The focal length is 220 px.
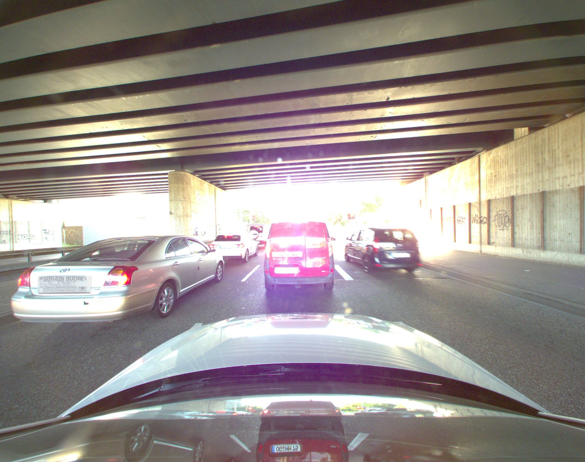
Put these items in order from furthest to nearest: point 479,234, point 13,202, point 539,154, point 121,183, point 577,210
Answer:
point 13,202, point 121,183, point 479,234, point 539,154, point 577,210

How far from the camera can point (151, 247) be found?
388 cm

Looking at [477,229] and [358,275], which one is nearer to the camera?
[358,275]

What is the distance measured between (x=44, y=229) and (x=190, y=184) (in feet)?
71.2

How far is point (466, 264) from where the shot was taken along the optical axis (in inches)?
300

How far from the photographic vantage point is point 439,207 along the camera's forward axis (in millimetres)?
13251

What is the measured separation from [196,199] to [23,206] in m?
20.7

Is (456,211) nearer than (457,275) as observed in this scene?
No

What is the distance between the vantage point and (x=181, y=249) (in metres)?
4.84

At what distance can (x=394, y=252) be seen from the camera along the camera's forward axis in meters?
6.62

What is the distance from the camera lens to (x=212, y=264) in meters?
5.92

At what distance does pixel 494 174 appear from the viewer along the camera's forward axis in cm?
947

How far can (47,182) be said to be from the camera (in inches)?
628

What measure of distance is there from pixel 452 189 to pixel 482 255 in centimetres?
422

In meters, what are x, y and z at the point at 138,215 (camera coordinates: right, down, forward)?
(-44.77, -3.81, 62.15)

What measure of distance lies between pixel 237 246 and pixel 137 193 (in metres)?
16.8

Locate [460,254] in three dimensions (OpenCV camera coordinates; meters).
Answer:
(7.69, 1.13, 10.24)

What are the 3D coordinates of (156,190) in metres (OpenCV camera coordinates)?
(-12.85, -3.57, 20.11)

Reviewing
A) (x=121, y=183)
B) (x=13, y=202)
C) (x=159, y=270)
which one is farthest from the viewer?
(x=13, y=202)

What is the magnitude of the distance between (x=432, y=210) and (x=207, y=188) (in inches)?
594

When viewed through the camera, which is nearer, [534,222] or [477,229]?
[534,222]

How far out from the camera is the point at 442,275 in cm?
702

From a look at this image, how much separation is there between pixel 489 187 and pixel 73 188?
28.2m
